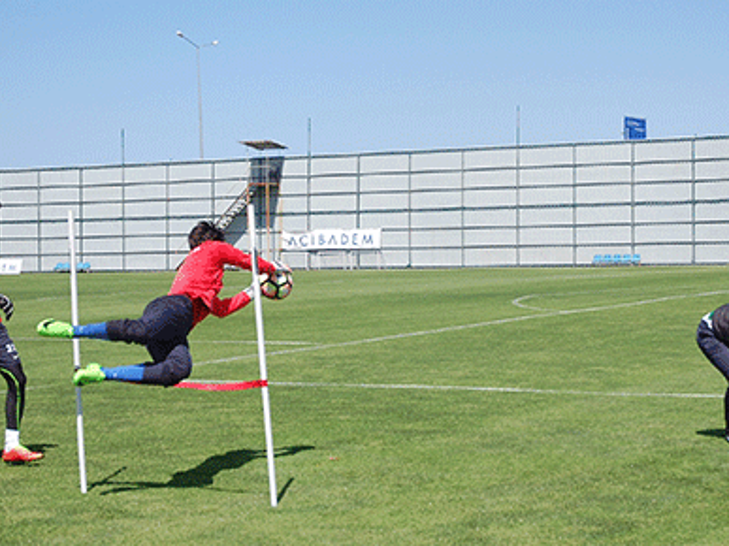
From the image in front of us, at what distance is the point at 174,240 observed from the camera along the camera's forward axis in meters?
76.3

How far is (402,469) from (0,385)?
8.17 metres

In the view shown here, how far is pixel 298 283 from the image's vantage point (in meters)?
46.1

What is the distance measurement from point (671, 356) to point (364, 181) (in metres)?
58.5

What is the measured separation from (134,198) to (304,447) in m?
71.3

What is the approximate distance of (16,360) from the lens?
30.7 feet

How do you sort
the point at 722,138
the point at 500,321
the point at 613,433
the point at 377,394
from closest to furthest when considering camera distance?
the point at 613,433, the point at 377,394, the point at 500,321, the point at 722,138

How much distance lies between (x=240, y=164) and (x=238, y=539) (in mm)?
71208

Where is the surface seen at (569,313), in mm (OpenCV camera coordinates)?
(4922, 971, 25020)

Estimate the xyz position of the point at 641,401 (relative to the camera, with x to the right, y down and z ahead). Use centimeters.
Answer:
(316, 147, 1190)

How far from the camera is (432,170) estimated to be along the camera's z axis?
7260 cm

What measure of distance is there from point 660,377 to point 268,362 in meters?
6.10

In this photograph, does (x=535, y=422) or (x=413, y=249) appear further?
(x=413, y=249)

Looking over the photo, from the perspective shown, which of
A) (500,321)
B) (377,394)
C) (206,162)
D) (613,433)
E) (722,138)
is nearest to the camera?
(613,433)

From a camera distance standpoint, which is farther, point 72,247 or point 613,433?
point 613,433

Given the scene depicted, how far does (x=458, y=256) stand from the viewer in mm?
71748

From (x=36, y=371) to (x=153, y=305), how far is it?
9052mm

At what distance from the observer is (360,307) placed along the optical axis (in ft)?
95.3

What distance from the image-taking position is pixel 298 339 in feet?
66.9

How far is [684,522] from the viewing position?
6.71 meters

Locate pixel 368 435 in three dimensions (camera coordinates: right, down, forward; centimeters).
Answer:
(4, 156, 1006)

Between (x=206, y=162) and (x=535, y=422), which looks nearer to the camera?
(x=535, y=422)

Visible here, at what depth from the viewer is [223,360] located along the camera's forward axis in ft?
56.3
